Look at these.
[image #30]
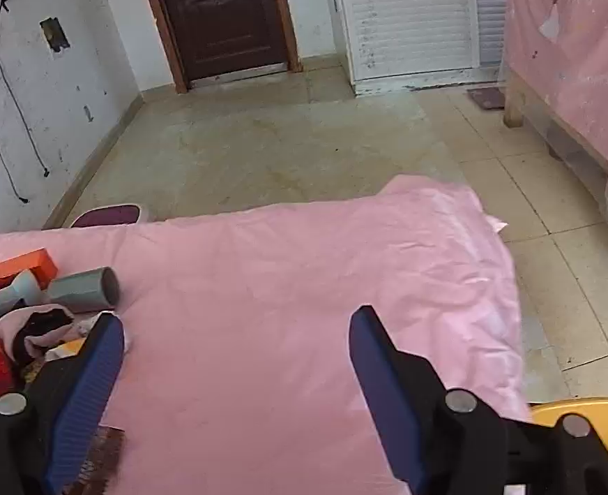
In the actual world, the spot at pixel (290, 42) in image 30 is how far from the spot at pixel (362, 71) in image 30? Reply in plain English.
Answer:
In the real scene, the spot at pixel (290, 42) in image 30 and the spot at pixel (362, 71) in image 30 are separated by 0.70 m, point to point.
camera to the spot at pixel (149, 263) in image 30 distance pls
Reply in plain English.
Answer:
The camera depth at the spot at pixel (149, 263) in image 30 is 0.31 m.
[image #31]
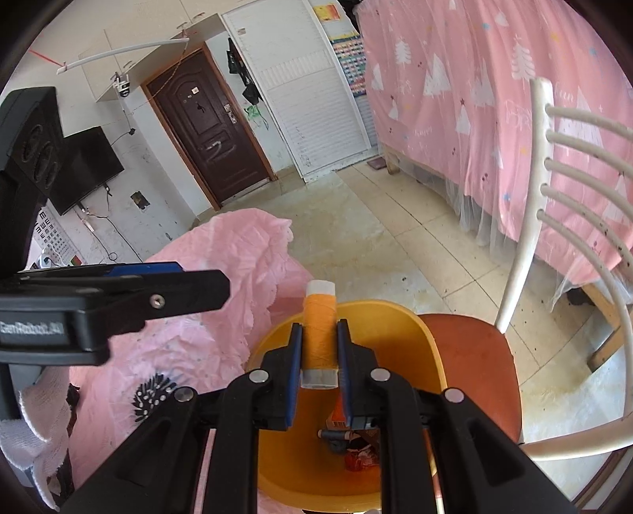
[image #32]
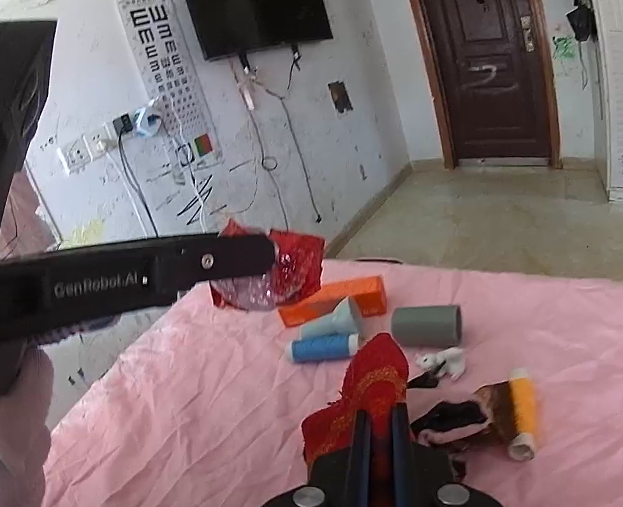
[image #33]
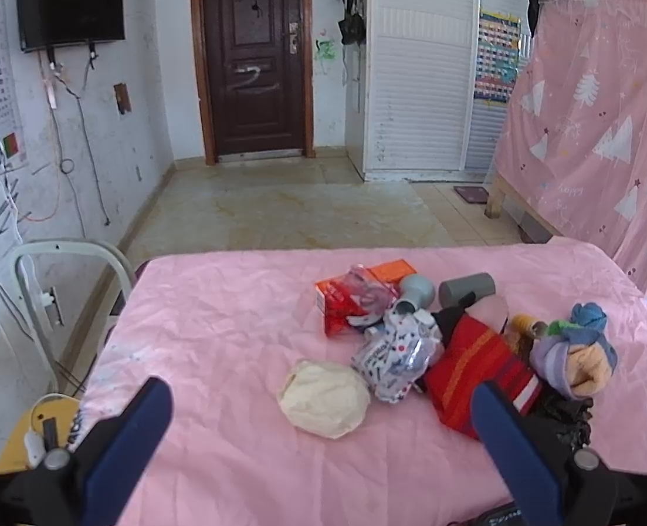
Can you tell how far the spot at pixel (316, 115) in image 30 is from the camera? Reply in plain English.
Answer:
The range from the camera to the spot at pixel (316, 115) in image 30 is 2.22 m.
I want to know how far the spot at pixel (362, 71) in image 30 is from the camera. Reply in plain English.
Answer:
Seen from the camera, the spot at pixel (362, 71) in image 30 lies at a depth of 2.27 m.
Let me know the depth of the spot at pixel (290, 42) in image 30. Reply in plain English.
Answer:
The spot at pixel (290, 42) in image 30 is at a depth of 2.67 m.
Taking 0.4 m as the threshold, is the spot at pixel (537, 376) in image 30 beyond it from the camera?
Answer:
yes
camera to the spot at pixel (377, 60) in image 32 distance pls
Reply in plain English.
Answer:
The distance between the camera and the spot at pixel (377, 60) in image 32 comes out to 2.56 m.
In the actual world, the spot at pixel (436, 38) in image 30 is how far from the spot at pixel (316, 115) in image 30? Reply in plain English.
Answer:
As the crow flies, the spot at pixel (436, 38) in image 30 to the spot at pixel (316, 115) in image 30 is 0.84 m.
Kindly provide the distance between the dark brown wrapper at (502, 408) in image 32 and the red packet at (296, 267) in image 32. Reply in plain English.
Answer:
The straight-line distance between the dark brown wrapper at (502, 408) in image 32 and the red packet at (296, 267) in image 32 is 0.13 m.
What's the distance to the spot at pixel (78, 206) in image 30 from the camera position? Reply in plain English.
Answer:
The estimated depth of the spot at pixel (78, 206) in image 30 from the camera is 1.88 m.
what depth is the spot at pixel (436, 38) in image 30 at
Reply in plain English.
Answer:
The camera sees the spot at pixel (436, 38) in image 30 at a depth of 2.13 m.
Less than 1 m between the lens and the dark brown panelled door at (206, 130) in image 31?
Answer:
no
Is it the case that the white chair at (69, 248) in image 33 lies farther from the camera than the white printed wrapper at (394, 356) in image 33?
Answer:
yes
